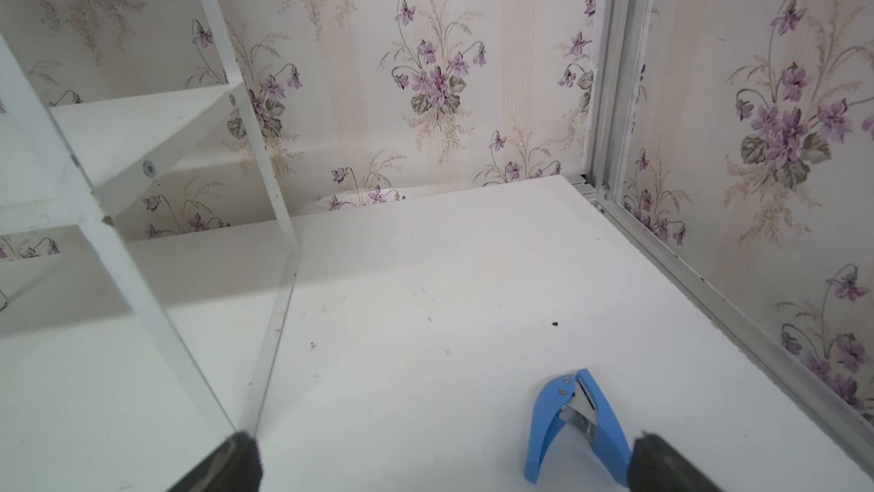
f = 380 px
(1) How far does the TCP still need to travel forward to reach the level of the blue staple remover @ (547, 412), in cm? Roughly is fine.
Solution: 9cm
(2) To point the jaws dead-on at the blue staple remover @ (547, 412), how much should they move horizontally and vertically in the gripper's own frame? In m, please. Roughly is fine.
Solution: 0.06m right and 0.09m down
